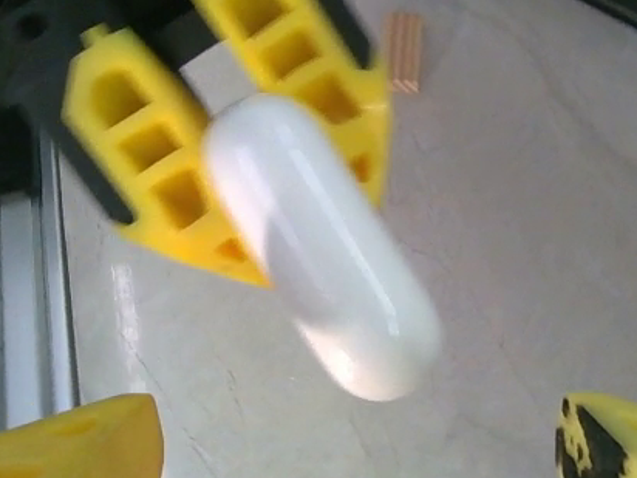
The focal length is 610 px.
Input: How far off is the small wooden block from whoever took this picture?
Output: 442 mm
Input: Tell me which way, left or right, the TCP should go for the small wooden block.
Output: right
